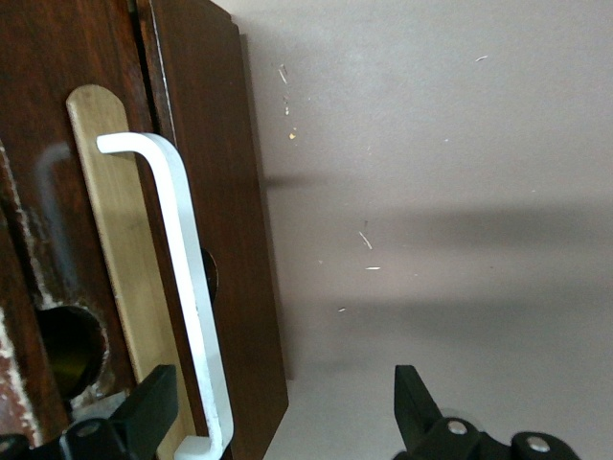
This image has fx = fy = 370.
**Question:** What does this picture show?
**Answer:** It shows your black gripper fingers near a dark wooden piece of furniture with a white handle, beside a plain grey surface.

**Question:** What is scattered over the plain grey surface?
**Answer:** Small pale flecks and bits of debris

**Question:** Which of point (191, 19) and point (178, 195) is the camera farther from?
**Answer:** point (191, 19)

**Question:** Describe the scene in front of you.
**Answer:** A dark brown wooden piece of furniture with round holes in it stands on the left, with a white handle mounted over a lighter strip of wood. To the right is a plain grey surface with small bits of debris and soft shadows on it. Two black gripper fingers reach in from the bottom of the view.

